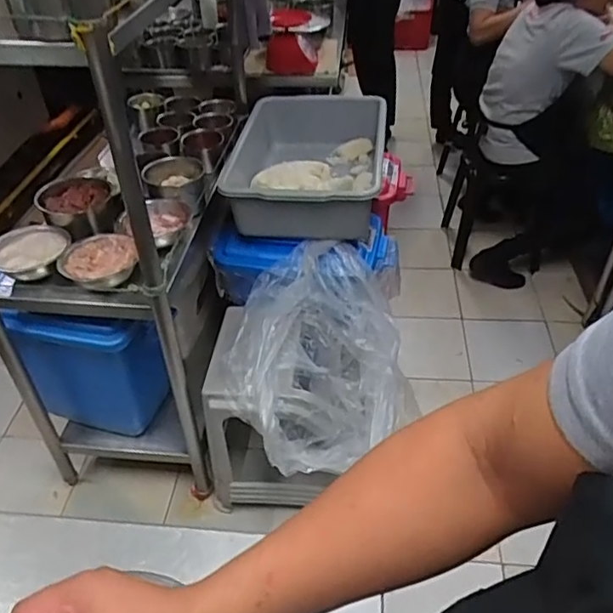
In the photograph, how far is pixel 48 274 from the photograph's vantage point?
4.109 feet

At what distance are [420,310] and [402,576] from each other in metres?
1.793

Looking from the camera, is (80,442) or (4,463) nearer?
(80,442)

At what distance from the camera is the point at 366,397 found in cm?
147.5

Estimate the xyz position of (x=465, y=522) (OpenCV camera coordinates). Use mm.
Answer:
(111, 150, 410)

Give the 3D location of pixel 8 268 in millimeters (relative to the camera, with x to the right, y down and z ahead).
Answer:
(-645, -84, 1253)

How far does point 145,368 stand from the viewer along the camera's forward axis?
1464 millimetres

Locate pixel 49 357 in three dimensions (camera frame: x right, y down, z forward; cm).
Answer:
(-62.3, 12.3, 141.5)

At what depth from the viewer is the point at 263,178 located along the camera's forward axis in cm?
166.3

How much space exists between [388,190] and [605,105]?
75.7cm

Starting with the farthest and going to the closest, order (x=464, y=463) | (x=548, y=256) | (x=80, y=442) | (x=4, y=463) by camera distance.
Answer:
(x=548, y=256)
(x=4, y=463)
(x=80, y=442)
(x=464, y=463)

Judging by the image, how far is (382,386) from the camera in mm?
1471

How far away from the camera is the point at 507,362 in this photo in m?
2.006

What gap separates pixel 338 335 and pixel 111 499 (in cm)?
87.9

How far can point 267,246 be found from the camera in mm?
1582

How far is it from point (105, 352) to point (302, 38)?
4.068ft

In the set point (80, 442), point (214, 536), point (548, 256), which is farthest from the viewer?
point (548, 256)

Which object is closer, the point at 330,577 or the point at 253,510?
the point at 330,577

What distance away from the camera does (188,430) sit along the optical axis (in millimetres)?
1487

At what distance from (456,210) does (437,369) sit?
82.8cm

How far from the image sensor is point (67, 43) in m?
0.855

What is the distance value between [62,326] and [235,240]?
0.512 metres
